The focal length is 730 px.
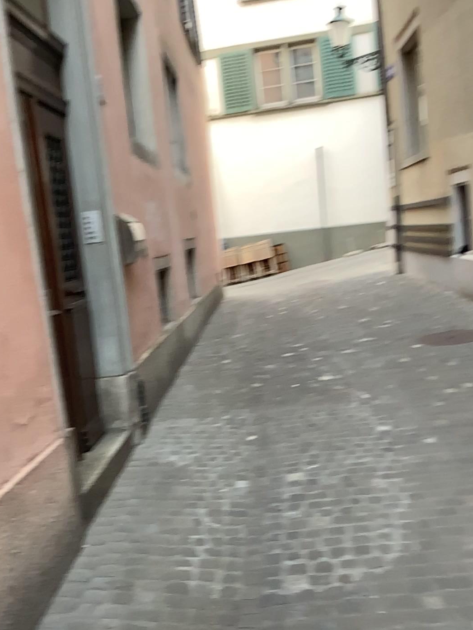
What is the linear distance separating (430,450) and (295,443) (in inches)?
33.0

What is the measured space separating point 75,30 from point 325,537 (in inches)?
121

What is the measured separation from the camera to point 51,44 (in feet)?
13.1

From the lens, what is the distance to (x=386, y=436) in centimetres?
442

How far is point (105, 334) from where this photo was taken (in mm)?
4408

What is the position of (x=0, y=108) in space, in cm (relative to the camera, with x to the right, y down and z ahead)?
(-89, -78, 277)

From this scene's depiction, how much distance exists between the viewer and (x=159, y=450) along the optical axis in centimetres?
444

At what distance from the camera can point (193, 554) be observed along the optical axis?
311cm

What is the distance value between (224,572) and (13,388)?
1147mm

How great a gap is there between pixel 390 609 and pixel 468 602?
277mm

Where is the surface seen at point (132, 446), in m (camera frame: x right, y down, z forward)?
(-0.64, 0.82, 4.46)

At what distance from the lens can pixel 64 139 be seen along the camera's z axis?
13.5ft

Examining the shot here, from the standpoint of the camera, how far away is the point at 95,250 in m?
4.29

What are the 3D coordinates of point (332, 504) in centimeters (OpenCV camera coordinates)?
(47, 93, 354)

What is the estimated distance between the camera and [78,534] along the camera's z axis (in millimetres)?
3222

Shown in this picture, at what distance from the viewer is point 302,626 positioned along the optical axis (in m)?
2.54
